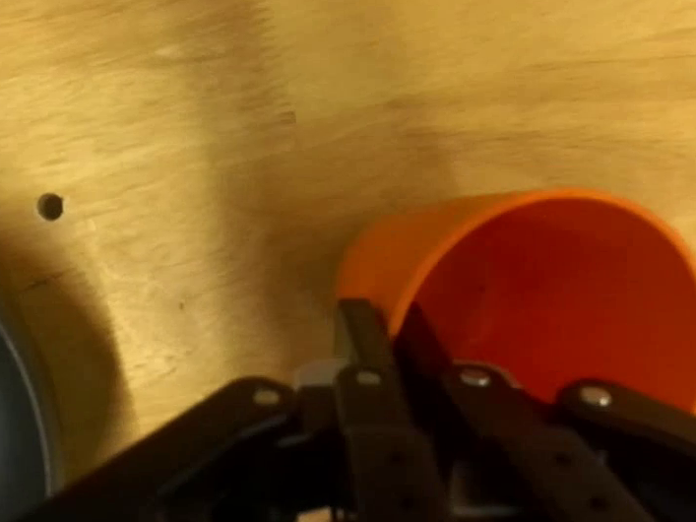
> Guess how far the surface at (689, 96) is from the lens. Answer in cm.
The surface at (689, 96) sits about 25.3cm away.
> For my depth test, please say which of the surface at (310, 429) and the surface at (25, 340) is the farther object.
That's the surface at (25, 340).
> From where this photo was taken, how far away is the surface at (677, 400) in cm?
18.5cm from the camera.
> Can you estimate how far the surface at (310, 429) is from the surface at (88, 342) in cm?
About 14.8cm apart.
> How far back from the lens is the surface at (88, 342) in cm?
Approximately 24.2cm.
